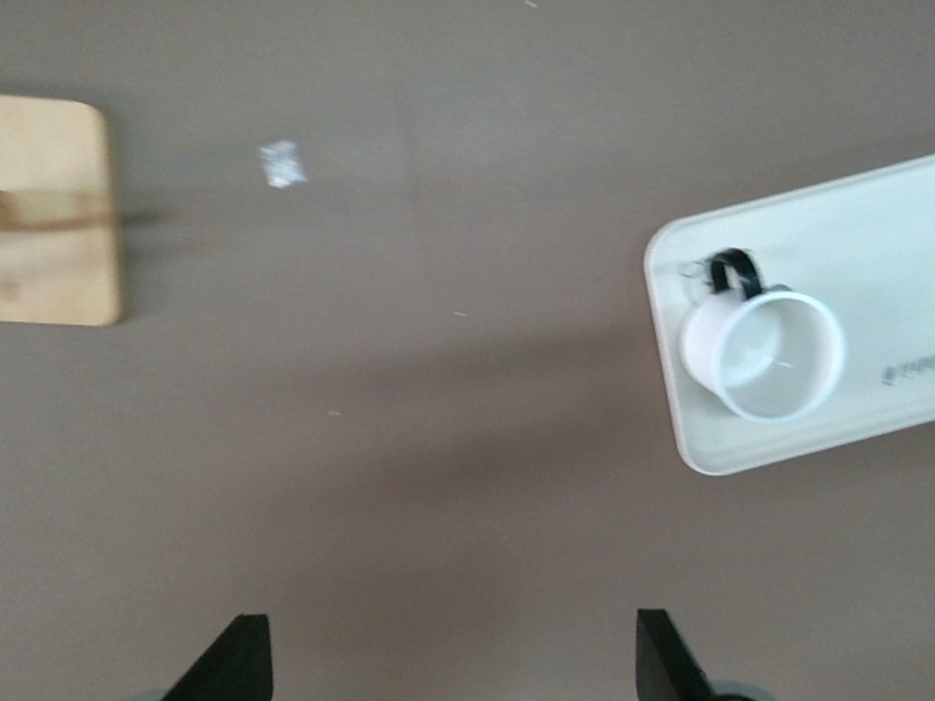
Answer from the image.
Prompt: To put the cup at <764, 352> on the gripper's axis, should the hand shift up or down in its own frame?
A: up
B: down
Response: A

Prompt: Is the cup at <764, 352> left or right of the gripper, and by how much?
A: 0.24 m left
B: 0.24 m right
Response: B

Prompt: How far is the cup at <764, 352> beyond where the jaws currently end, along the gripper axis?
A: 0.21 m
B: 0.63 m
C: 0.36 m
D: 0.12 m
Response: C

